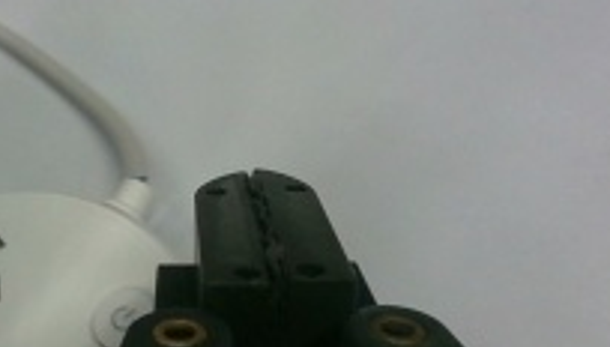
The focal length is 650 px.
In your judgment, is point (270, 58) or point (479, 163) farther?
point (270, 58)

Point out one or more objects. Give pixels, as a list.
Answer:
- white cord (10, 46)
- small power button (118, 321)

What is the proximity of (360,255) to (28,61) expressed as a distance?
142 mm

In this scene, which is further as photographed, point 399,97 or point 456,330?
point 399,97

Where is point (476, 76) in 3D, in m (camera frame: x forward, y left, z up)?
(0.222, -0.053, 0.031)

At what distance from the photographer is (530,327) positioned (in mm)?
177

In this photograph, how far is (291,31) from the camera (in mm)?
236

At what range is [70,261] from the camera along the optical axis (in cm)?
15.7

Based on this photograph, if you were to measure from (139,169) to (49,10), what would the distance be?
0.090 m

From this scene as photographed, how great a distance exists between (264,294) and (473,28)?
0.176 meters

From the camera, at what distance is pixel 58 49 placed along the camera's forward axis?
0.237 metres

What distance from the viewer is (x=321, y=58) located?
0.229m

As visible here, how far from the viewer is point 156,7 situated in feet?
0.805

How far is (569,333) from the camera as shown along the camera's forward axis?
0.177 metres

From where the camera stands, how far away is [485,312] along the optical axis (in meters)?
0.180

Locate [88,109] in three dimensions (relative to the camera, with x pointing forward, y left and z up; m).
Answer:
(0.219, 0.076, 0.023)

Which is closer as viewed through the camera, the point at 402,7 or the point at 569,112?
the point at 569,112

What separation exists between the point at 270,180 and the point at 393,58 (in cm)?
12.8
